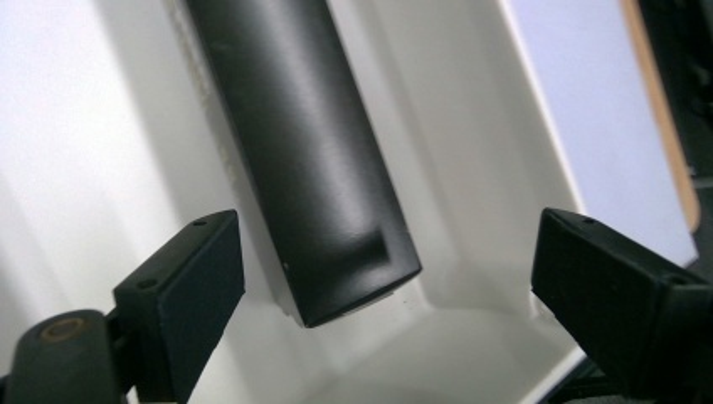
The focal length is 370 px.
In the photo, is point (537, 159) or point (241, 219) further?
point (241, 219)

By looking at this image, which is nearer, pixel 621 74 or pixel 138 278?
pixel 138 278

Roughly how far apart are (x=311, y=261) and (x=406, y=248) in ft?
0.118

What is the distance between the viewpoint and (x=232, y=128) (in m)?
0.114

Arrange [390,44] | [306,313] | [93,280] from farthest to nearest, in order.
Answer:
[390,44] > [93,280] > [306,313]

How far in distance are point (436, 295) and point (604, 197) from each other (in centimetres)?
17.1

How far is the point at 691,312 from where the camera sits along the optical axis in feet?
0.198

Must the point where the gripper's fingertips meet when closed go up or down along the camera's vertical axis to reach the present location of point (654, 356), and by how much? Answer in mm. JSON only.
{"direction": "down", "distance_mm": 20}

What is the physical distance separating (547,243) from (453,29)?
0.106m

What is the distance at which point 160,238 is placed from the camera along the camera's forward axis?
0.154 metres

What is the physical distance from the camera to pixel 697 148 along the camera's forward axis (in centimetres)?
167.6

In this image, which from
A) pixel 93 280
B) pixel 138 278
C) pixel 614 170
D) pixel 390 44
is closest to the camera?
pixel 138 278

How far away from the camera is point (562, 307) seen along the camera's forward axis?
87 millimetres

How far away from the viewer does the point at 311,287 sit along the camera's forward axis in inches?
4.70

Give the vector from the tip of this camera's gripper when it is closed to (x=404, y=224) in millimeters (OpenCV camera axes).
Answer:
(9, 2, 24)

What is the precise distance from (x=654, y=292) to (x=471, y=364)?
10.0 cm

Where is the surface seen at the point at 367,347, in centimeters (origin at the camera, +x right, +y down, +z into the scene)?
(0.6, 7.4, 18.6)

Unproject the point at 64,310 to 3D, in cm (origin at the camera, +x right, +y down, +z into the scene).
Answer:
(-11.2, 4.2, 13.9)

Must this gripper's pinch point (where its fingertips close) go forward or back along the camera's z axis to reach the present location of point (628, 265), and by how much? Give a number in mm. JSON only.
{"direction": "back", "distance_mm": 45}

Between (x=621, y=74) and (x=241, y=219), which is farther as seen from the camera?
(x=621, y=74)

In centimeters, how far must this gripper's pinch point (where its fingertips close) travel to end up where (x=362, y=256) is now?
2.0

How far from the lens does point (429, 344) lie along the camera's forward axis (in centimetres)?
17.3

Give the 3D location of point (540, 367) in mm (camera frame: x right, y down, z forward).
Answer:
(67, 60, 132)

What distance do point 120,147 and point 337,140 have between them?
0.094m

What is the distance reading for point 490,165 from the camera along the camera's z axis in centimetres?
16.6

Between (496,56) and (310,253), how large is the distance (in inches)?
4.14

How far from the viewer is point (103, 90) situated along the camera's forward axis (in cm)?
14.9
